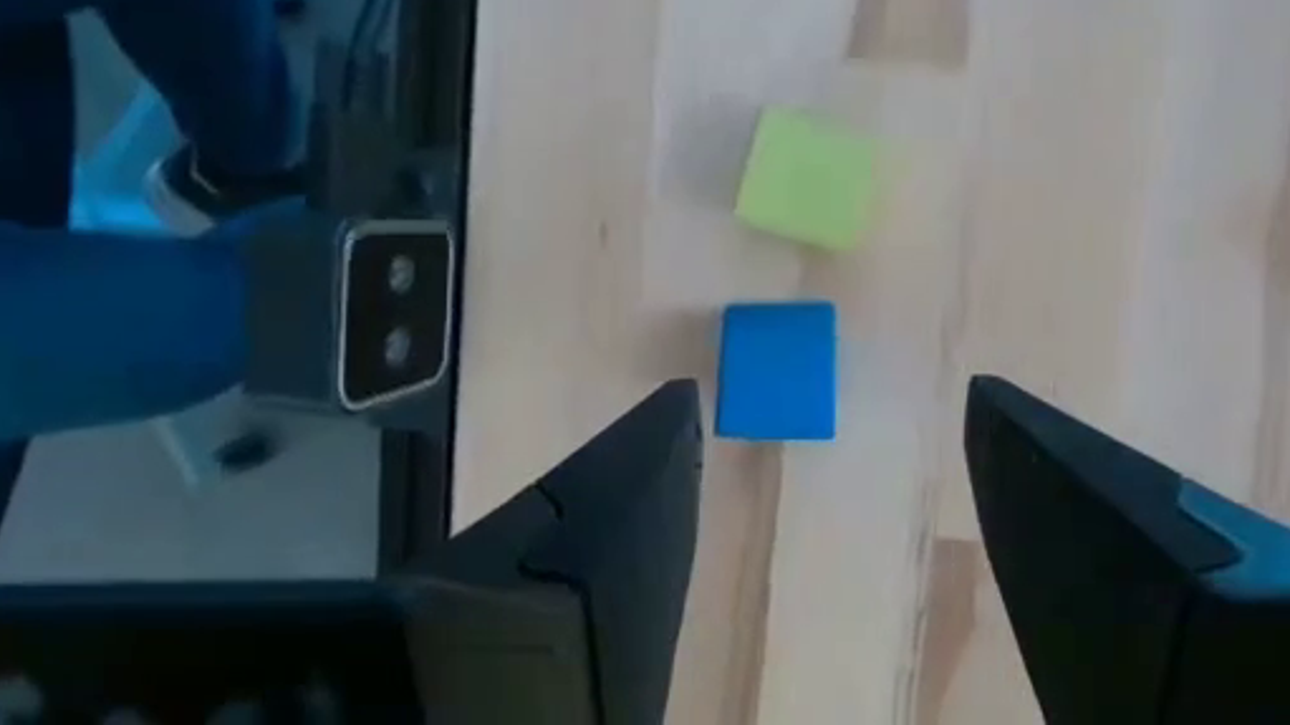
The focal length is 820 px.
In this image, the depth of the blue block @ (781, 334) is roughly 21.2 cm.
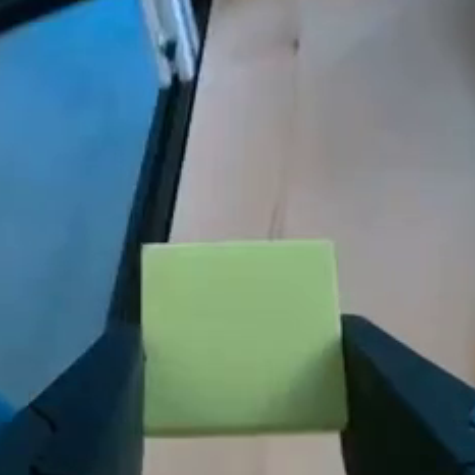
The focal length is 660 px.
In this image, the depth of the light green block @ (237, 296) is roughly 10.2 cm.
